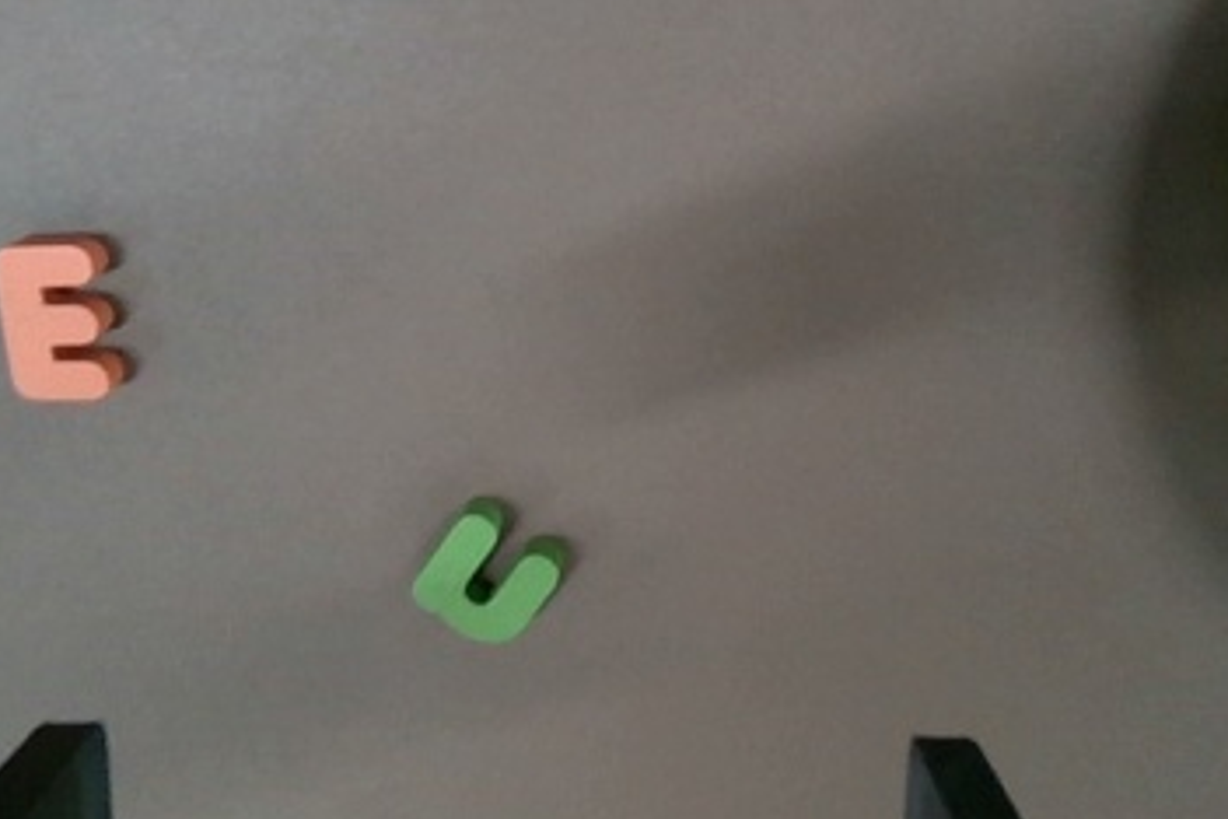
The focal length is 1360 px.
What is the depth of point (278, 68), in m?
0.251
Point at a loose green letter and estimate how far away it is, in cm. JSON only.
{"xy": [484, 579], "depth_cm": 27.6}
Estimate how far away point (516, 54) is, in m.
0.246
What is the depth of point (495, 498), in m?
0.272
